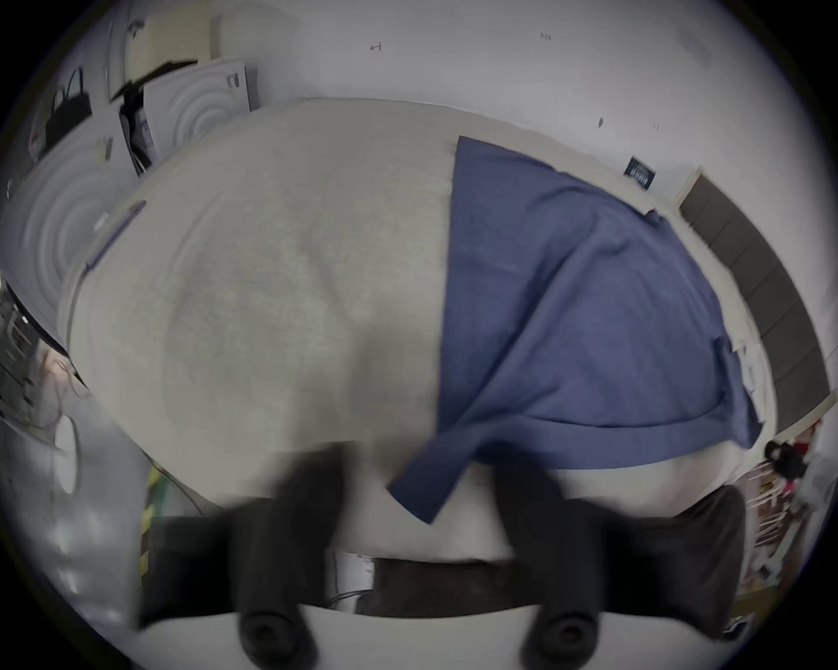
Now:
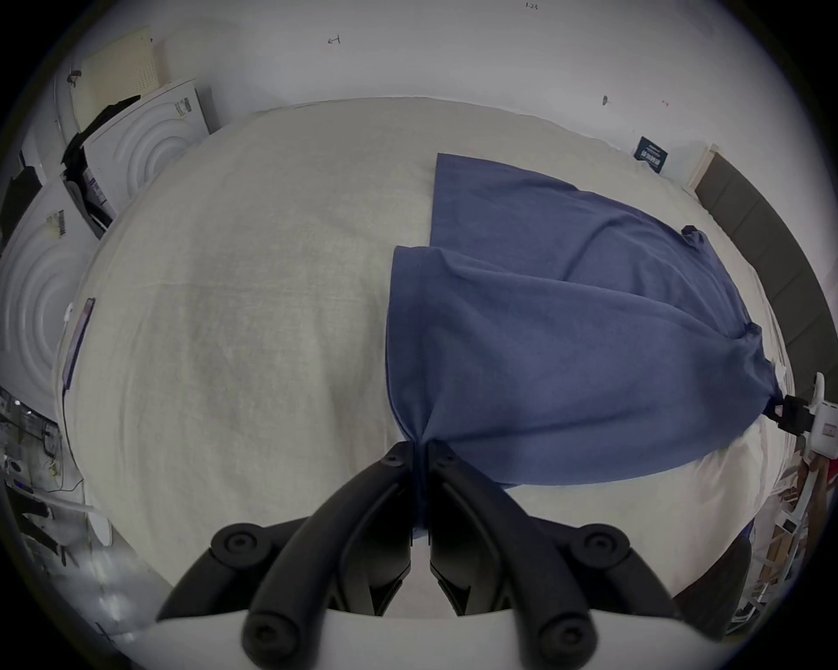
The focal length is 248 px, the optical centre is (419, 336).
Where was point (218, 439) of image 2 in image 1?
[240, 228]
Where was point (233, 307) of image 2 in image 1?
[279, 163]
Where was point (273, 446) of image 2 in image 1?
[304, 227]
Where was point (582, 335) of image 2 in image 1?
[536, 223]
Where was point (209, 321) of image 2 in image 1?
[252, 169]
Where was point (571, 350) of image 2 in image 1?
[529, 226]
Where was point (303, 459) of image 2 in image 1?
[332, 234]
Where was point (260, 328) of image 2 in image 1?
[305, 172]
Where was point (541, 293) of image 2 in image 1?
[508, 195]
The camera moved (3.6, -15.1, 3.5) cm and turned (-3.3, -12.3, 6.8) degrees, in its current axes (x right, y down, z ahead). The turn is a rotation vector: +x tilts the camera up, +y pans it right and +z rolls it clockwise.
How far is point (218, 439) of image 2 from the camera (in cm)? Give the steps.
Same point in image 1: (240, 228)
Lens distortion: too large to triangulate
Depth by eye ≈ 13.1 cm
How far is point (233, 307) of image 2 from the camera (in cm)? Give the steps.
Same point in image 1: (279, 163)
Lens distortion: too large to triangulate
Depth by eye ≈ 17.5 cm
